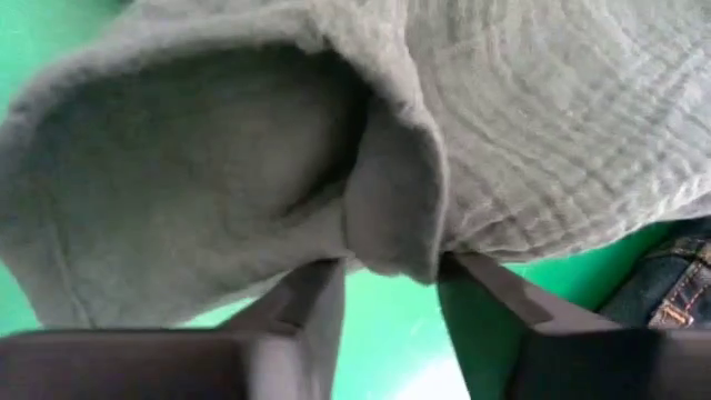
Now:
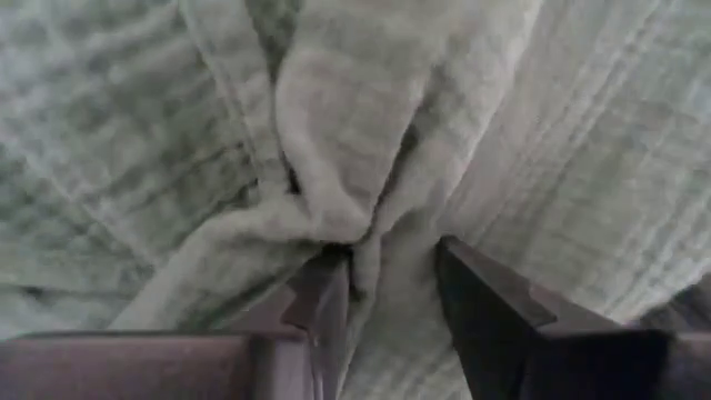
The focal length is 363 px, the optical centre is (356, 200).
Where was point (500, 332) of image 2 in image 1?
on the gripper
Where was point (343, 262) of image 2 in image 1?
on the gripper
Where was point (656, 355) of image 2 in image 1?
on the gripper
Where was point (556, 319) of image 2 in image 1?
on the gripper
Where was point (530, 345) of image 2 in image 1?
on the gripper
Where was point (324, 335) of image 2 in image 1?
on the gripper
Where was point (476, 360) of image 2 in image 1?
on the gripper
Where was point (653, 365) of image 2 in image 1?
on the gripper
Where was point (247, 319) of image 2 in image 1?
on the gripper
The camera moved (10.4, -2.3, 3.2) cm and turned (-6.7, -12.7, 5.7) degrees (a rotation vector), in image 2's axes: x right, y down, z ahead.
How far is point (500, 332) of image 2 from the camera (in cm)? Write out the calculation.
In image 1: it moves with the camera, so can't triangulate
Depth by eye ≈ 6.8 cm
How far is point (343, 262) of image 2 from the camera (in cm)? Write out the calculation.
In image 1: it moves with the camera, so can't triangulate
Depth by eye ≈ 9.0 cm
